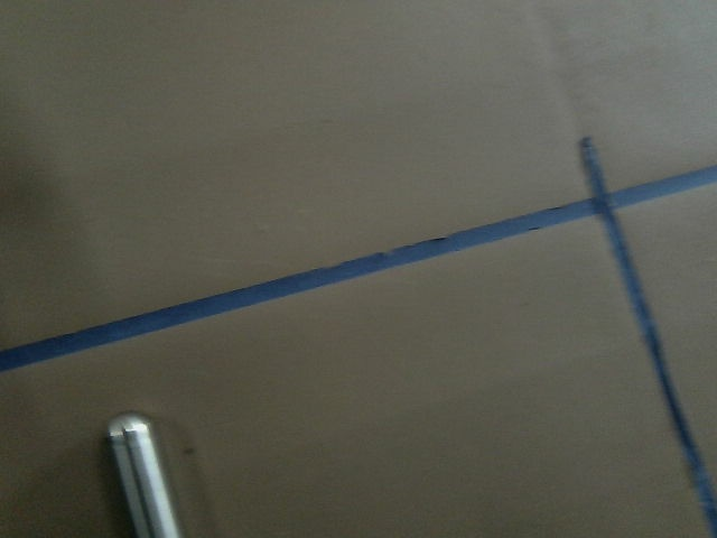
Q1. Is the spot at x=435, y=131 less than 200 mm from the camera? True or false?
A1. false

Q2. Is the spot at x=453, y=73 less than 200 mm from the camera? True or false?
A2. false

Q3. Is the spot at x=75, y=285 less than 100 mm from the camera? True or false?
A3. false

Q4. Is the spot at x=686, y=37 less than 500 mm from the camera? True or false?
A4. true

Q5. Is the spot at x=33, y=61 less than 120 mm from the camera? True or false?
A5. false

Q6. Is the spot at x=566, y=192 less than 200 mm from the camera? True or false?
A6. false

